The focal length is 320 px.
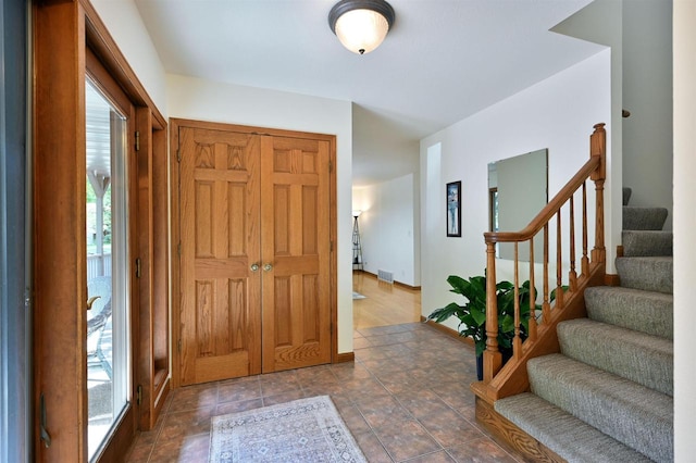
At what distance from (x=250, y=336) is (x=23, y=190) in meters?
1.99

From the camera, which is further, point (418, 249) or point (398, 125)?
point (418, 249)

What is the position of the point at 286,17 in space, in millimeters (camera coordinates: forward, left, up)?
(1792, 348, 1210)

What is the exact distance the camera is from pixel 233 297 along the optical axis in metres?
2.63

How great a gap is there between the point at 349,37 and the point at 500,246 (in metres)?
2.36

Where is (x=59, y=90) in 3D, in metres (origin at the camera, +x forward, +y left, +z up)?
(1.06, 0.96, 0.47)

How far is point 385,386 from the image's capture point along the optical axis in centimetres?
250

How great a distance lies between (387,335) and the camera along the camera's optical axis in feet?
12.2

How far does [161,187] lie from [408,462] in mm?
2401

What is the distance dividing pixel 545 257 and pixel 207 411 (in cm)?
253

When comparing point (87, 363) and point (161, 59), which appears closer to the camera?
point (87, 363)

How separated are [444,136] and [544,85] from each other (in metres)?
1.30

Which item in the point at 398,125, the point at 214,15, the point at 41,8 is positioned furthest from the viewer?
the point at 398,125

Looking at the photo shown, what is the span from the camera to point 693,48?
796 millimetres

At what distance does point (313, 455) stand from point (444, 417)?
888 mm

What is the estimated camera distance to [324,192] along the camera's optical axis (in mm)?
2900

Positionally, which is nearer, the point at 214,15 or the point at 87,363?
the point at 87,363

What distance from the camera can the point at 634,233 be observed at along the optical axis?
224cm

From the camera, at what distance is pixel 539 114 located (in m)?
2.69

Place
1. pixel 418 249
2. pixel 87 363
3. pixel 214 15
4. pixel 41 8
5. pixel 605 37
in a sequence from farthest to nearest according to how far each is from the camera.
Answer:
pixel 418 249
pixel 605 37
pixel 214 15
pixel 87 363
pixel 41 8

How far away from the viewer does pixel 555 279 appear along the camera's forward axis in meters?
2.61

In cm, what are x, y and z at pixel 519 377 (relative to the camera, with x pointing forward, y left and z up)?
(191, -103, -88)

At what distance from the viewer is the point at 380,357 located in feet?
10.1
